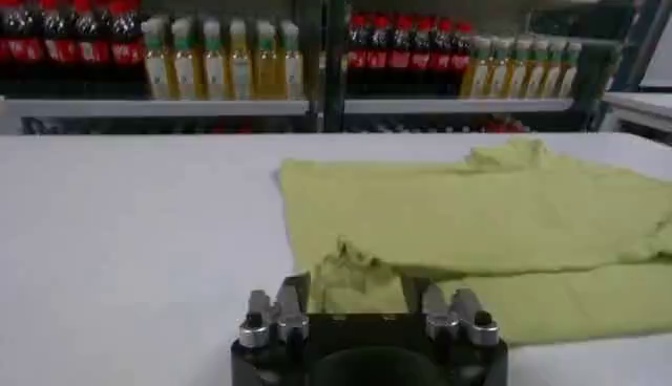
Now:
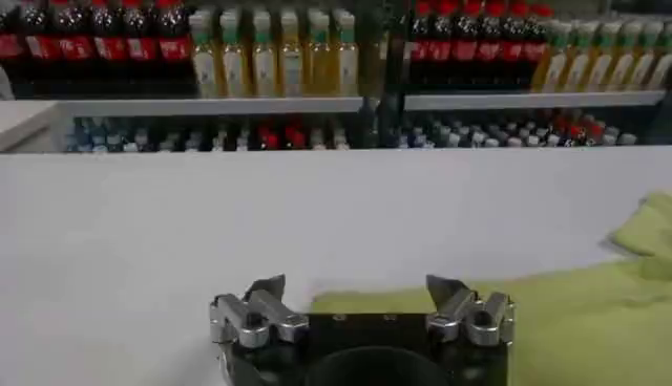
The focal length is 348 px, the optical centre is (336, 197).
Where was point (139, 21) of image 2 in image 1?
[91, 26]
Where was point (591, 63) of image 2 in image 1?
[509, 74]
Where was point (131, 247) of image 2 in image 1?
[72, 200]
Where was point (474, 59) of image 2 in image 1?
[407, 67]
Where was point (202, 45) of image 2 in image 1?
[154, 50]
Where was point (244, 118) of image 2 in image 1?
[196, 119]
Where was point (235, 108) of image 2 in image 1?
[188, 110]
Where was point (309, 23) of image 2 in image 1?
[257, 33]
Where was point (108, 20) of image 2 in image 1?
[60, 24]
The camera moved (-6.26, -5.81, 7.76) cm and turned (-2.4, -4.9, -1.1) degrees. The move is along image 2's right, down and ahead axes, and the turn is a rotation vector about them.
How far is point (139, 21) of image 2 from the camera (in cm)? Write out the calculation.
Same point in image 1: (91, 26)
Lens distortion: small
Corrected for the turn = (91, 26) rotated by (2.4, 4.9, 1.1) degrees = (132, 13)
Disparity in y = 13 - 21 = -8 px, too small to triangulate
Depth by eye ≈ 79.8 cm
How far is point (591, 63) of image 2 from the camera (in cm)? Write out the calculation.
Same point in image 1: (509, 74)
Lens distortion: small
Corrected for the turn = (509, 74) rotated by (2.4, 4.9, 1.1) degrees = (554, 55)
Disparity in x = 554 - 591 = -37 px
Pixels from centre = 554 - 336 = 218 px
Depth = (focal length · move right - pixels from centre · move ahead) / disparity = (348 · (-6.26) - 218 · 7.76) / (-37) = (-2178.48 - 1691.68) / (-37) = -3870.16 / (-37) = 104.6 cm
